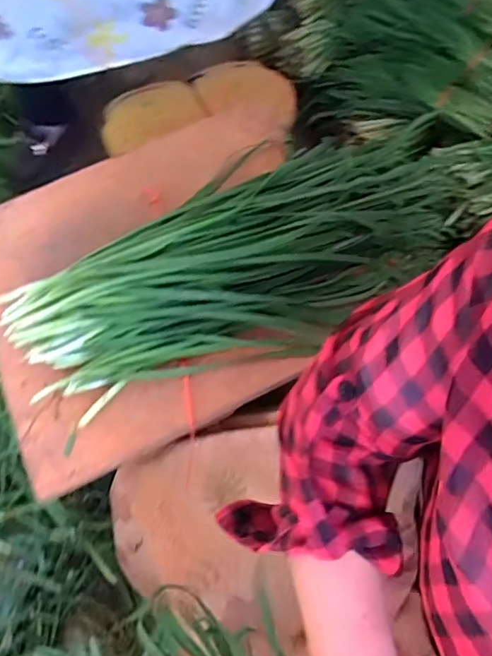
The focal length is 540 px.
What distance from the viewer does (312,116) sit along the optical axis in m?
1.088

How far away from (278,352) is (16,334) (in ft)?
0.877

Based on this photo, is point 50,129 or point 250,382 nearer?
point 250,382

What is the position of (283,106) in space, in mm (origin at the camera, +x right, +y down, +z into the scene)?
(76, -448, 1083)

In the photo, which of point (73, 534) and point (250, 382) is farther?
point (73, 534)

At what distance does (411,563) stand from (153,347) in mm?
311

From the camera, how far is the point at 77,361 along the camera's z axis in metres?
0.564

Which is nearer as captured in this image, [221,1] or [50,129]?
[221,1]

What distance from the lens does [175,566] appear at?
56.6cm

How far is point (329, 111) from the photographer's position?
3.498 ft

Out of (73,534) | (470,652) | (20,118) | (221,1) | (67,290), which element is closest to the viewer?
(470,652)

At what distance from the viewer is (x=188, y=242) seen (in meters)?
0.542

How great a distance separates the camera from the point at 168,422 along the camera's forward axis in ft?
1.794

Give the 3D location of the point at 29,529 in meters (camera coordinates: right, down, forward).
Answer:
(-0.261, 0.242, 0.641)

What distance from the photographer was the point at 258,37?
4.012 feet

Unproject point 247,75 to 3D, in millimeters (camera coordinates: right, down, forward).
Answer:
(3, -485, 1025)

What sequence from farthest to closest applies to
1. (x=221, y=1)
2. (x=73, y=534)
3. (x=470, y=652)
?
(x=221, y=1) → (x=73, y=534) → (x=470, y=652)

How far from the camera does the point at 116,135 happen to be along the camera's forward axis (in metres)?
0.983

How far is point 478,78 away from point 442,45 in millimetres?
86

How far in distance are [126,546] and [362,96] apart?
875 mm

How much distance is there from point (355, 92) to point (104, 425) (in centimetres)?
80.8

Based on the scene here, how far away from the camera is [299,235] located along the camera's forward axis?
557 millimetres

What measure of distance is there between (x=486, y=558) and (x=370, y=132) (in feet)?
3.010
